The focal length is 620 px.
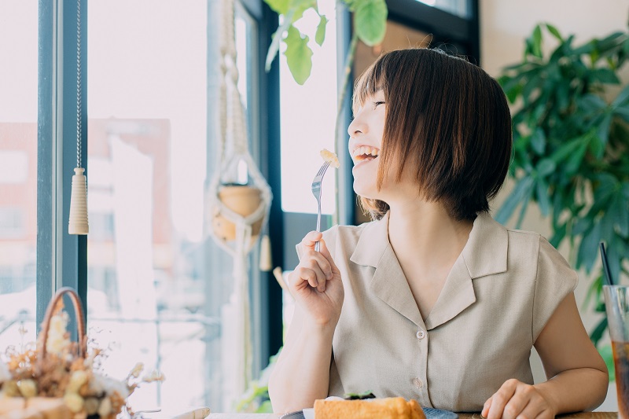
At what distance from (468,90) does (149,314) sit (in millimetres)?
1389

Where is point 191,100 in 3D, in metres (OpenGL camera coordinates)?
(-0.46, 0.41, -2.30)

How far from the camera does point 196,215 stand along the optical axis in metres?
2.33

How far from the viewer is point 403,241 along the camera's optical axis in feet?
4.04

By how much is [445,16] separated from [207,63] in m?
1.64

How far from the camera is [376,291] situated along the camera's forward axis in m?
1.17

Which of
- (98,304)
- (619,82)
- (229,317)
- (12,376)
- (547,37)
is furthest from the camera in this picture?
(547,37)

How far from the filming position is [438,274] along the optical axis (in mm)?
1196

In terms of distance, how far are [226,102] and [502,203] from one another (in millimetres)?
1753

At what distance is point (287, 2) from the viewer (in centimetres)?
203

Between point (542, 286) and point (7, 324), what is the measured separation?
3.20 feet

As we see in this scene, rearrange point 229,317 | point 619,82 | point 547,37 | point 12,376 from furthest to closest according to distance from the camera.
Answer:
point 547,37 → point 619,82 → point 229,317 → point 12,376

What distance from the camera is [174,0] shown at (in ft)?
7.27

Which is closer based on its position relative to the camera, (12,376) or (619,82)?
(12,376)

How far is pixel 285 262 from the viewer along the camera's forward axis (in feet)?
8.70

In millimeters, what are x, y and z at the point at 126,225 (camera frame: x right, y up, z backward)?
(-605, -51, -1995)

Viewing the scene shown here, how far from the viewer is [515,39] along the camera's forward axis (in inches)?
145

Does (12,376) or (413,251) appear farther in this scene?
(413,251)

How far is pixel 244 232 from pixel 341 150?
98cm

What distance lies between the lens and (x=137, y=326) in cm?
205

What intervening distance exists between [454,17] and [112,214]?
2431mm

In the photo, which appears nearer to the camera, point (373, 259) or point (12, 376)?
point (12, 376)

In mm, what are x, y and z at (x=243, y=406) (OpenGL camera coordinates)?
(-251, -697, -2193)
